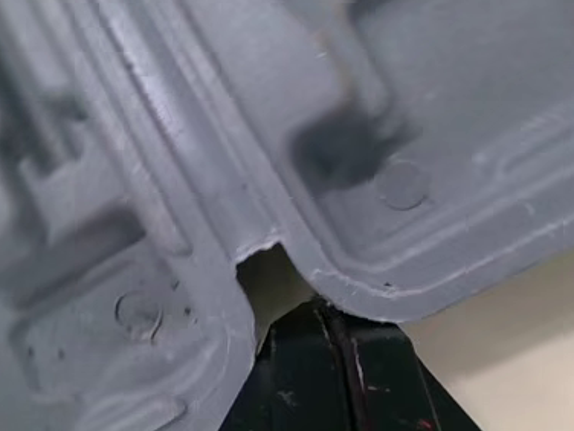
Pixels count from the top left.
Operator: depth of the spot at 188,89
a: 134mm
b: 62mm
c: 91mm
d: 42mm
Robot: c
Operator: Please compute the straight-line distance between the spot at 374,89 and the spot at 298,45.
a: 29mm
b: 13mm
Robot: b
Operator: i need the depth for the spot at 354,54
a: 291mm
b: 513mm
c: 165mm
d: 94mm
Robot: d
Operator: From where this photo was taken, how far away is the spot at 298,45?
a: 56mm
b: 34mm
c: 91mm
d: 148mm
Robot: c
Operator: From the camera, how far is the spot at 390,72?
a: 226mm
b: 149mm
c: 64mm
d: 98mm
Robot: d
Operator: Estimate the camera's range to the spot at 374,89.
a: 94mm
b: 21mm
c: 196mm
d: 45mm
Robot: a
